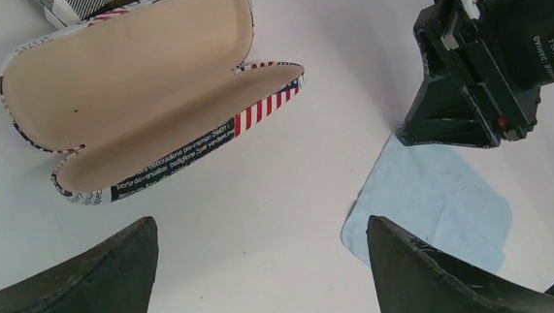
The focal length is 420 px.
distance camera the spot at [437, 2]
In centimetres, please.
26.4
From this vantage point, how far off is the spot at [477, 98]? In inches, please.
10.2
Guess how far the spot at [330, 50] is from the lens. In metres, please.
0.346
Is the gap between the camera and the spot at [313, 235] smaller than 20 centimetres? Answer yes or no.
no
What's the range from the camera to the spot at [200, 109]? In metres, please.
0.264
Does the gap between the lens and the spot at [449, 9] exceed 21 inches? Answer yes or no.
no
